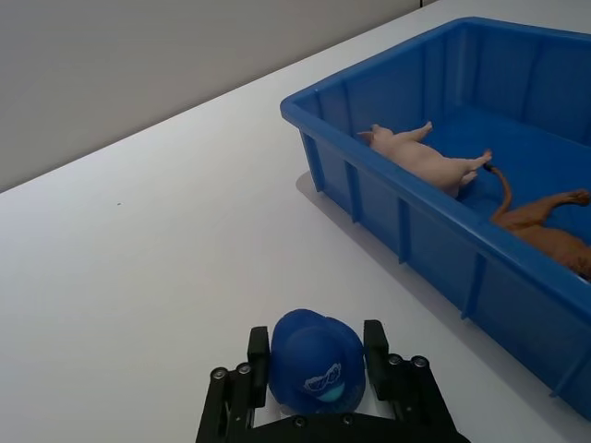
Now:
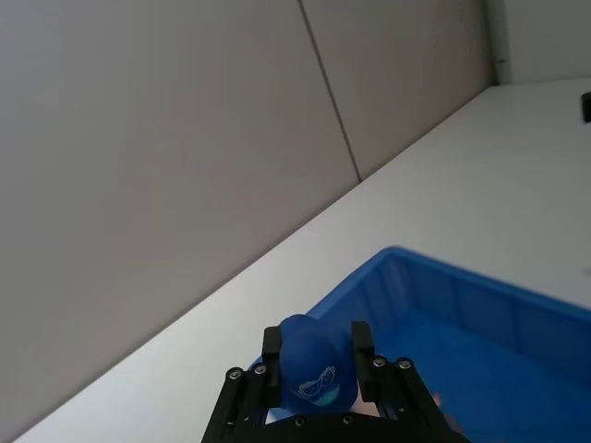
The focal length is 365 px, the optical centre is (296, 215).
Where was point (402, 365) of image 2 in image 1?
on the gripper
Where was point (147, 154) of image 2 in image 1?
out of view
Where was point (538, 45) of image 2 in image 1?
out of view
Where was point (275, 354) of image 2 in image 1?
on the gripper
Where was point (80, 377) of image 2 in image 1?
[91, 137]
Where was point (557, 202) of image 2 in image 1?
out of view
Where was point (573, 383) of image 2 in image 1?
out of view
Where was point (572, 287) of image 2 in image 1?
out of view
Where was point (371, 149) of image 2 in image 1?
out of view
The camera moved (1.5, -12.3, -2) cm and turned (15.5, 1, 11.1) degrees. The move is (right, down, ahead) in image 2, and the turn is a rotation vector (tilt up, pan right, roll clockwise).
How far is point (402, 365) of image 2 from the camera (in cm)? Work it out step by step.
Same point in image 1: it moves with the camera, so can't triangulate
Depth ~ 15.2 cm
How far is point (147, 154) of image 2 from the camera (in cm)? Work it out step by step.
Same point in image 1: out of view, so can't triangulate
Depth ~ 42.9 cm
